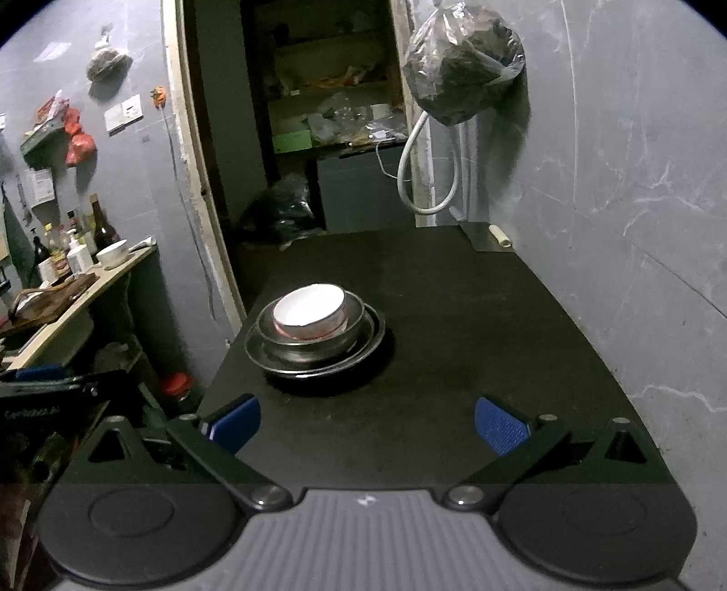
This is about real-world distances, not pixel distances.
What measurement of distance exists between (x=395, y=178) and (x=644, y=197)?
3.823 ft

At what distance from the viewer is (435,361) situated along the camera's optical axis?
0.385 metres

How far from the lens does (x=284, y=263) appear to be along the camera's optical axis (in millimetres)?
691

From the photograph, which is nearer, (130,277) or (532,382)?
(532,382)

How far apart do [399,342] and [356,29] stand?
2.208m

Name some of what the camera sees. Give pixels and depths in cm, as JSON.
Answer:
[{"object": "stacked bowls", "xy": [313, 325], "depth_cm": 35.4}]

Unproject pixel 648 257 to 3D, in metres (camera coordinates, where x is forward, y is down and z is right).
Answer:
(0.245, -0.058, 0.278)

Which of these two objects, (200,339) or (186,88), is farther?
(200,339)

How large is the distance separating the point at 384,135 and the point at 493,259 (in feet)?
3.450

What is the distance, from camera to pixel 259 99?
1822mm

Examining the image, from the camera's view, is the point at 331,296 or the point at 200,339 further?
the point at 200,339

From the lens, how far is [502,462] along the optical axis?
2.60 inches

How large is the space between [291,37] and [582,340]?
2.387 m

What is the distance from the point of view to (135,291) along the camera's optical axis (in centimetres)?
114.2

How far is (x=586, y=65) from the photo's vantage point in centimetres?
24.9

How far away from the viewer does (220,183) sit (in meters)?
1.088

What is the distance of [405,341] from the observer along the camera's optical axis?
42.3 centimetres

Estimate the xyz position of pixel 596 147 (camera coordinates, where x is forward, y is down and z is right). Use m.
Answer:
(0.293, -0.198, 0.270)
